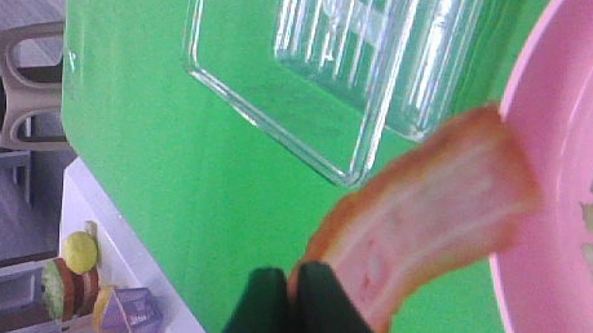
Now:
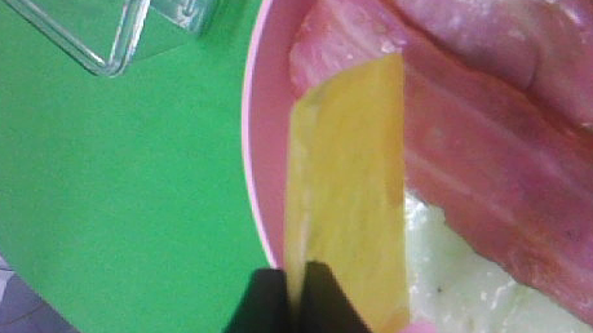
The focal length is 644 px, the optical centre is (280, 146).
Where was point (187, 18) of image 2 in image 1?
[421, 133]
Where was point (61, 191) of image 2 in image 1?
hidden
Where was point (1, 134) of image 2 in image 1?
[247, 258]
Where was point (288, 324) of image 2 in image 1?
on the gripper
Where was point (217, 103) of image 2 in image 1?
hidden
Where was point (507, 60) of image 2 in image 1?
out of view
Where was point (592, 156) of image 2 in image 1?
out of view
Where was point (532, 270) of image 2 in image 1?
out of view
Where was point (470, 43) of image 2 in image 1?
out of view
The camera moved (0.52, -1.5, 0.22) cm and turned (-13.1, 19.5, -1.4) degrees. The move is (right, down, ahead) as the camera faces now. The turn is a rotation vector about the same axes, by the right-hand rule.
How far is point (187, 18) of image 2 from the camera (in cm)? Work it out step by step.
Match in image 1: (421, 133)
Lens distortion: small
Corrected for the turn = (421, 133) rotated by (13.1, -19.5, 1.4) degrees = (201, -17)
Parallax in y = -17 - 18 = -35 px
Pixels from centre = -17 - 146 = -163 px
Depth = (focal length × move down - pixels from centre × move ahead) / parallax = (644 × (-1.5) - (-163) × 0.22) / (-35) = (-966 - (-35.86)) / (-35) = -930.14 / (-35) = 26.6 cm
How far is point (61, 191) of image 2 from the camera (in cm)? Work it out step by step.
Match in image 1: hidden, so can't triangulate
Depth ≈ 34.4 cm
